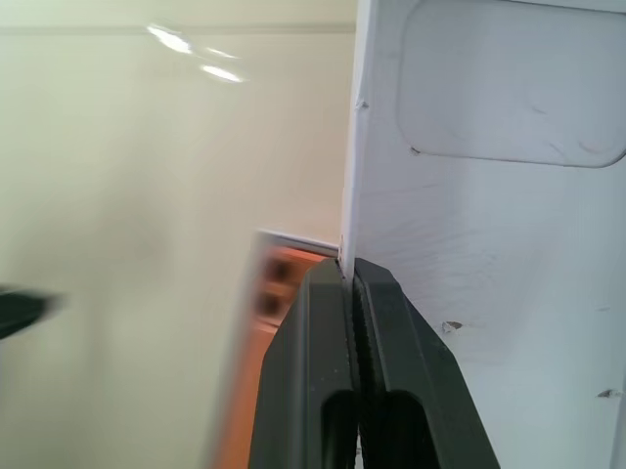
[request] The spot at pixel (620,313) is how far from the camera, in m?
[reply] 0.117 m, roughly.
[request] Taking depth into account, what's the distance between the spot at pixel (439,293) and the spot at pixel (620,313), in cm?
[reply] Estimated: 5.7 cm.
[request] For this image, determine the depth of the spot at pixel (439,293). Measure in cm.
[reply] Close to 11.5 cm.
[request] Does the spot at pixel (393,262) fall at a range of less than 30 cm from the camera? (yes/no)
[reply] yes
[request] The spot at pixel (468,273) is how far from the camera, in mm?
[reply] Maybe 116 mm.
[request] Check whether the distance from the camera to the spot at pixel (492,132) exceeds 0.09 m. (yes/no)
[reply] yes
